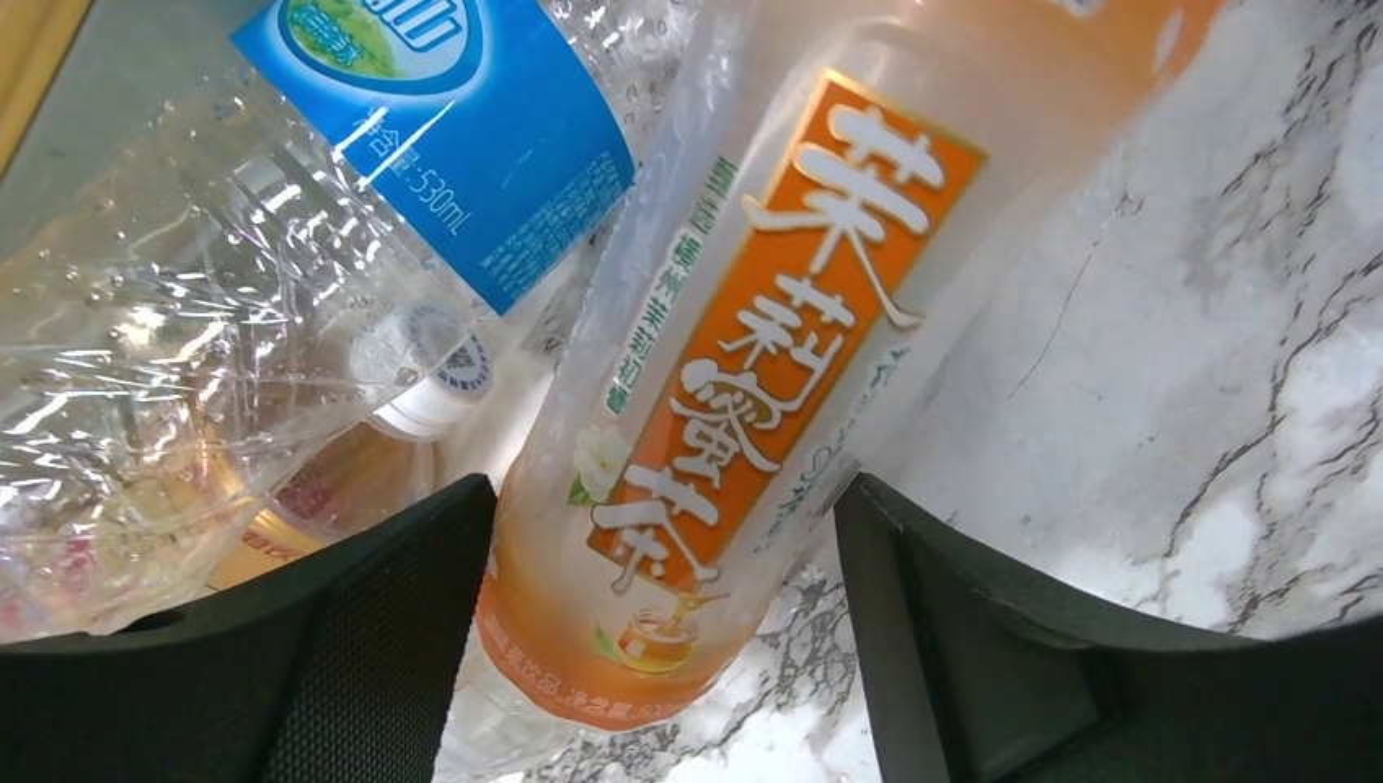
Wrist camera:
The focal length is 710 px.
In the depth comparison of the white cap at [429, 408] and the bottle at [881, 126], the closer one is the bottle.
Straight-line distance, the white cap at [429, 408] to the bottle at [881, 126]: 12.3 centimeters.
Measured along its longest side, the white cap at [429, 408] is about 2.8 centimeters.
